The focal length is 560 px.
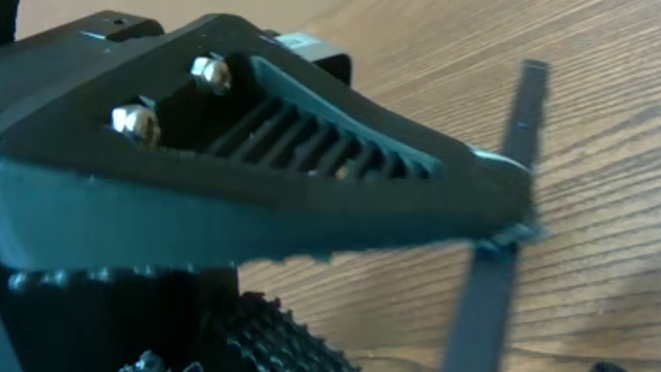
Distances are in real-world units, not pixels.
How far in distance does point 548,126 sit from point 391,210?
26.7 cm

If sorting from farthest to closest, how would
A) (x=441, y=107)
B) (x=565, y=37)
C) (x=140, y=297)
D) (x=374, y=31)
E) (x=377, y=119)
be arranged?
(x=374, y=31), (x=441, y=107), (x=565, y=37), (x=140, y=297), (x=377, y=119)

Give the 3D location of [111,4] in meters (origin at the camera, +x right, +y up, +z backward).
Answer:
(-0.257, 0.216, -0.688)

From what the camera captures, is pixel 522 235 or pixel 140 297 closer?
pixel 522 235

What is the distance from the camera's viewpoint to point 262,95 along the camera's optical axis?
10.6 cm

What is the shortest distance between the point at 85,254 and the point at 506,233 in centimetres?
6.0

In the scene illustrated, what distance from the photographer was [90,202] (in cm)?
7.6

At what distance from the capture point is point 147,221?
78mm

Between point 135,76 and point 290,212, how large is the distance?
0.04 meters

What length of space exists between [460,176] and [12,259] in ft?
0.21

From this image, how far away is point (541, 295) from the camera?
26.5 cm

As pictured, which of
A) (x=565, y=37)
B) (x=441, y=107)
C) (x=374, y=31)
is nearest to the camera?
(x=565, y=37)

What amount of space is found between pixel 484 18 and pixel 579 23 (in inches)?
3.46

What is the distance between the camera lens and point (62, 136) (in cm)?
7.8

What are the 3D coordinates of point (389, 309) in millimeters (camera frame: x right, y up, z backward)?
(37, -74, -334)

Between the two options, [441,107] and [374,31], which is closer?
[441,107]

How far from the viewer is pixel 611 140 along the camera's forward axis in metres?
0.28

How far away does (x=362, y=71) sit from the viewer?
501 mm

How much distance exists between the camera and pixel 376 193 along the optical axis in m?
0.08

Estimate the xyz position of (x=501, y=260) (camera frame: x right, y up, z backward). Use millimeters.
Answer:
(26, -11, -83)

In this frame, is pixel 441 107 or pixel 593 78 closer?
pixel 593 78

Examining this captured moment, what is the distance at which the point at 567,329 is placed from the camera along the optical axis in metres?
0.25
